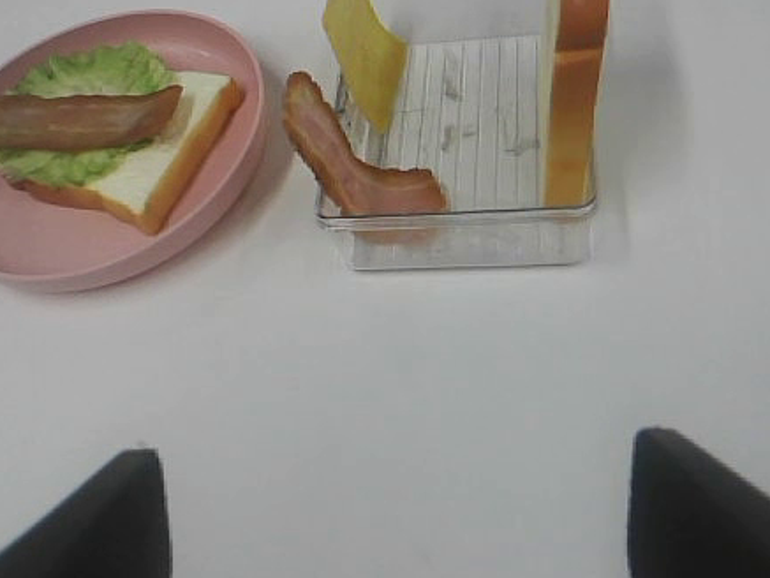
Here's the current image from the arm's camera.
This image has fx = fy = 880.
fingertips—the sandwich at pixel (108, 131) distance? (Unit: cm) about 43cm
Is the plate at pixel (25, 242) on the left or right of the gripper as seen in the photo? left
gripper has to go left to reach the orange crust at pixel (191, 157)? yes
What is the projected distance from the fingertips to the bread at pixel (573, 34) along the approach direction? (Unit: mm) about 271mm
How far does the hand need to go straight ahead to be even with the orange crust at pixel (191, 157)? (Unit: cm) about 39cm
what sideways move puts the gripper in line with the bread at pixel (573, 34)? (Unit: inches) 3in right
